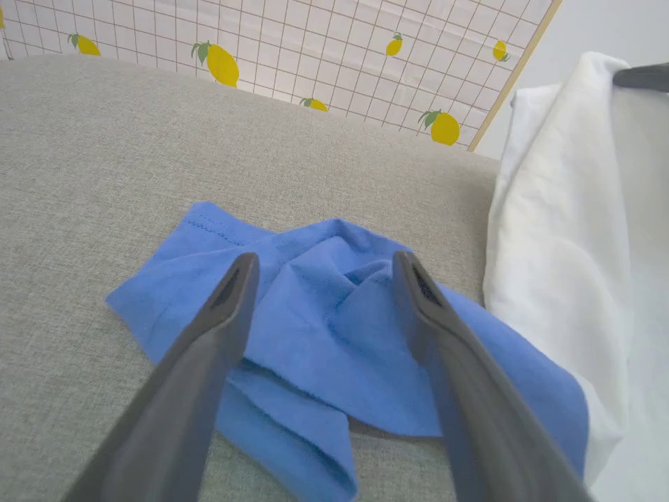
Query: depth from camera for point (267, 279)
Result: 6.3 inches
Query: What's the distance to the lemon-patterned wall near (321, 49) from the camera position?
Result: 30.3 inches
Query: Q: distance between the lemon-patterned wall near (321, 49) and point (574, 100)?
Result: 27.0 inches
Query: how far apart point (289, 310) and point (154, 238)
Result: 3.7 inches
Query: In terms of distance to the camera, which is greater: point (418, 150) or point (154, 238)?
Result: point (418, 150)
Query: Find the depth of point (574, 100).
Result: 8.7 inches
